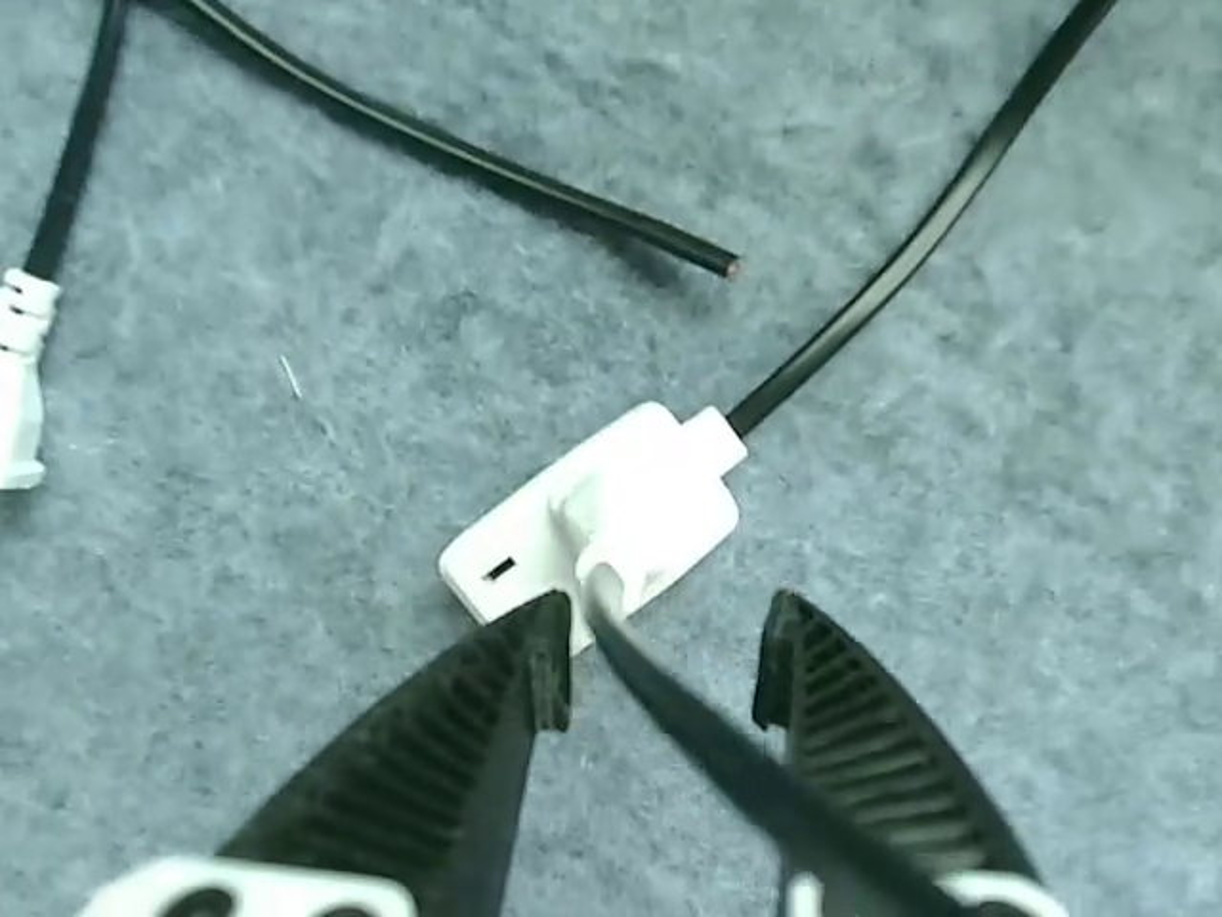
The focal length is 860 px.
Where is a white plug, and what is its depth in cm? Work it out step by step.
Pixel: (669, 509)
Endpoints: (477, 622), (736, 433)
Size in the image = √((736 − 477)² + (622 − 433)²) = 321 px
Actual size ≈ 5.8 cm
Distance = focal length × actual size ÷ size in the image = 860 × 5.8 ÷ 321 = 15.5 cm
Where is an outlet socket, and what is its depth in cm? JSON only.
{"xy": [508, 564], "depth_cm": 15.3}
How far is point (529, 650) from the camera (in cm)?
11.4
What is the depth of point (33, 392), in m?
0.163
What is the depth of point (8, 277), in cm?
16.0
